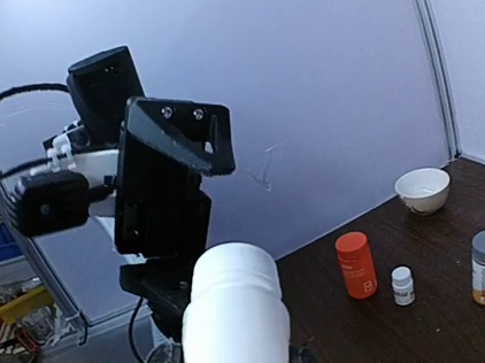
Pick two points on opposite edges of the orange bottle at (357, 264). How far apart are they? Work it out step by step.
Actual span ≈ 5.0 cm
Endpoints: (341, 269), (372, 261)
Span in the image = sqrt((372 - 341)^2 + (269 - 261)^2) = 32 px
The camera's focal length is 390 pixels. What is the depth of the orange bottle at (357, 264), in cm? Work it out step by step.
Depth = focal length * actual span / span in the image = 390 * 5.0 / 32 = 60.9 cm
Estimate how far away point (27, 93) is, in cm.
65.5
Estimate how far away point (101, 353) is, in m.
0.69
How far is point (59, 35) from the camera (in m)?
0.65
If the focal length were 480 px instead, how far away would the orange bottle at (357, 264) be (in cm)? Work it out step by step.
Depth = focal length * actual span / span in the image = 480 * 5.0 / 32 = 75.0 cm
